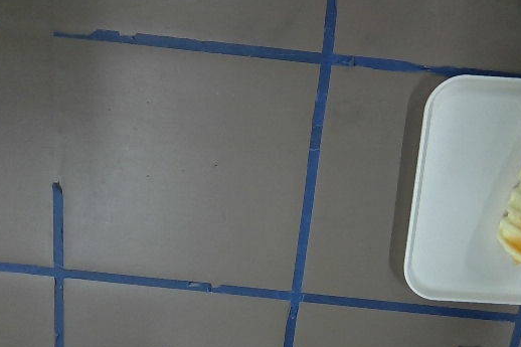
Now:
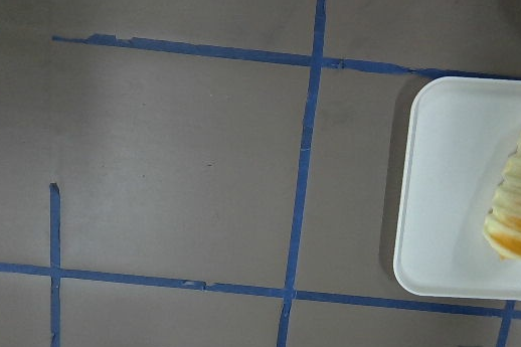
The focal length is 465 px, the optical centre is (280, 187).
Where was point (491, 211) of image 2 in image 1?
[506, 215]
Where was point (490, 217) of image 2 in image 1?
[505, 221]
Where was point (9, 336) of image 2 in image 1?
[13, 336]
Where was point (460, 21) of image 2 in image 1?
[477, 17]
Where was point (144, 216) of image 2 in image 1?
[148, 217]
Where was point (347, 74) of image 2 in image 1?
[358, 72]
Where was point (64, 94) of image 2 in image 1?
[67, 91]
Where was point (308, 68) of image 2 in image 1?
[318, 66]
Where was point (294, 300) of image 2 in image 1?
[301, 302]
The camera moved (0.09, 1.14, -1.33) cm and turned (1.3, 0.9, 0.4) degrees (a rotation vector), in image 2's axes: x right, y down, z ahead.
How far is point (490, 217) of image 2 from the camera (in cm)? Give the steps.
Match in image 1: (505, 221)
Lens distortion: small
Without the rotation = (505, 221) rotated by (-1.3, -0.9, -0.4) degrees = (497, 230)
Disparity in y = 230 - 217 = 13 px
Pixels from centre = 230 - 187 = 43 px
Depth = (focal length * move down - pixels from centre * move ahead) / disparity = (465 * 1.14 - 43 * (-1.33)) / 13 = (530.1 - (-57.19)) / 13 = 587.29 / 13 = 45.2 cm
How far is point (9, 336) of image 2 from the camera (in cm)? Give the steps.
Match in image 1: (13, 336)
Lens distortion: small
Without the rotation = (13, 336) rotated by (-1.3, -0.9, -0.4) degrees = (2, 351)
Disparity in y = 351 - 336 = 15 px
Pixels from centre = 351 - 187 = 164 px
Depth = (focal length * move down - pixels from centre * move ahead) / disparity = (465 * 1.14 - 164 * (-1.33)) / 15 = (530.1 - (-218.12)) / 15 = 748.22 / 15 = 49.9 cm
